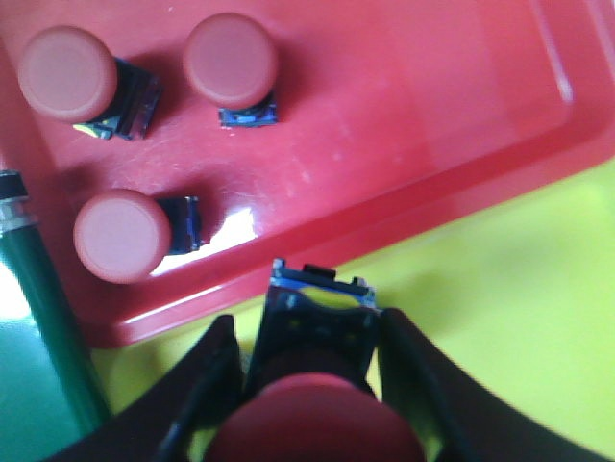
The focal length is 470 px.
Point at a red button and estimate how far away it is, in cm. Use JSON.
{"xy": [229, 55], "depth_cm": 19.4}
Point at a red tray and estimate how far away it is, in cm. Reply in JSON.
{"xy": [428, 111], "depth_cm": 27.2}
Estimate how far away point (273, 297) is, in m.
0.106
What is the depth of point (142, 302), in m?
0.251
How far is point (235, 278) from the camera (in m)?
0.244
